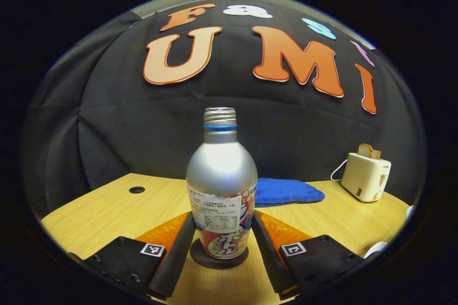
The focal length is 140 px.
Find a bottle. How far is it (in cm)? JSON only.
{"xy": [222, 168], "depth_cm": 9.3}
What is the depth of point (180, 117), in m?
0.382
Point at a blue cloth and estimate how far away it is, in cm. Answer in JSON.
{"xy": [280, 192], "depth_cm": 30.1}
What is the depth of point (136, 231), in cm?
16.9
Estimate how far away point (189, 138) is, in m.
0.403
